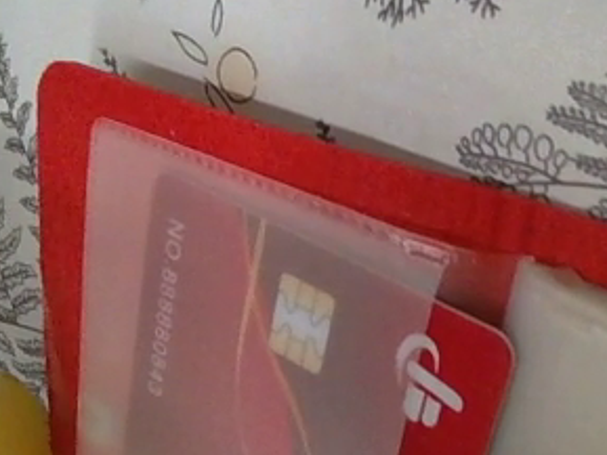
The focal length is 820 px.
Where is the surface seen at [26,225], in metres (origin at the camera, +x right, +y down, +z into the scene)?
(-0.048, 0.000, 0.153)

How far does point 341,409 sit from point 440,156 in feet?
0.113

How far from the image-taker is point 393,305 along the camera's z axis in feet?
0.314

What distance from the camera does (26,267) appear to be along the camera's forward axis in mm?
155

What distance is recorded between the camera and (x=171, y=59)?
0.123 metres

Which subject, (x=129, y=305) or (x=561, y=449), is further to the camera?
(x=129, y=305)

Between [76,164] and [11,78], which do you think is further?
[11,78]

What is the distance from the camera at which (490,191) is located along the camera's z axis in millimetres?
87

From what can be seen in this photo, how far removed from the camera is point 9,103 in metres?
0.151

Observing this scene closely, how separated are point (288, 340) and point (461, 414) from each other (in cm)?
2.6

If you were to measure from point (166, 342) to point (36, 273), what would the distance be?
0.138ft

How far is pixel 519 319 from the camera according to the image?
86mm

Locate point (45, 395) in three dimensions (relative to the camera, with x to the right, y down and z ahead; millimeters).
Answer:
(-47, 31, 158)

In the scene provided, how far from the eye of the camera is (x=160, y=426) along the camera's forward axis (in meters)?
0.127

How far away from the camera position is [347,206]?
0.325 ft

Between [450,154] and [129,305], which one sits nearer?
[450,154]

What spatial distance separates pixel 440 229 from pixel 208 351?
0.042m

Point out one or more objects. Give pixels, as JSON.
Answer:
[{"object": "clear pocket", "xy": [202, 305]}]
